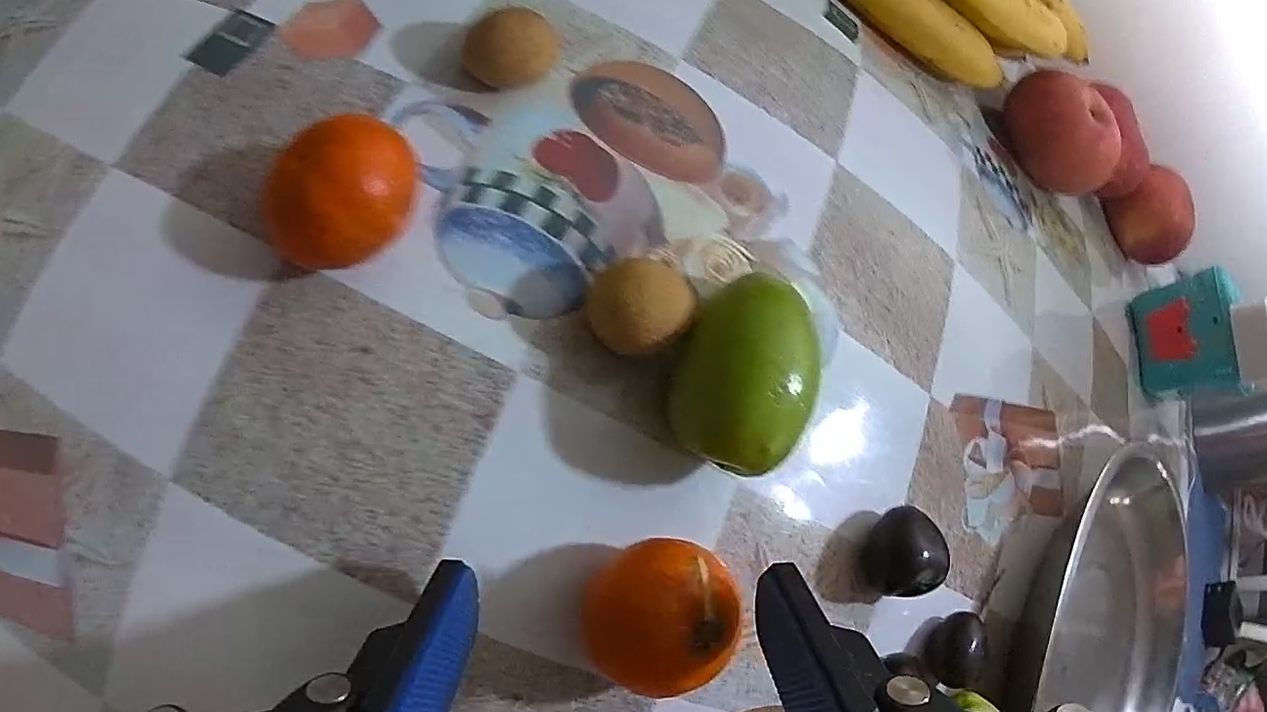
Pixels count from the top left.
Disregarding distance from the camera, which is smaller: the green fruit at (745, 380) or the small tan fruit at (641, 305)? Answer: small tan fruit
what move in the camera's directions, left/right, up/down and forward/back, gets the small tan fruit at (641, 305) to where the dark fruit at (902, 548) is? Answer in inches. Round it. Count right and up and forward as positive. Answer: [3, -3, 1]
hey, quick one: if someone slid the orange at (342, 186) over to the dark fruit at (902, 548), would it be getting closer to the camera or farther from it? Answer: farther
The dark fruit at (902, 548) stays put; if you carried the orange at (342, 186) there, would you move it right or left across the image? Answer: right
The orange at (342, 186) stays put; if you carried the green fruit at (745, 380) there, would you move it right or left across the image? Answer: left
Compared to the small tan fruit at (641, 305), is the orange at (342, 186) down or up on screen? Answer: up
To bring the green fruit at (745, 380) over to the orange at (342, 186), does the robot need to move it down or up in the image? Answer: up
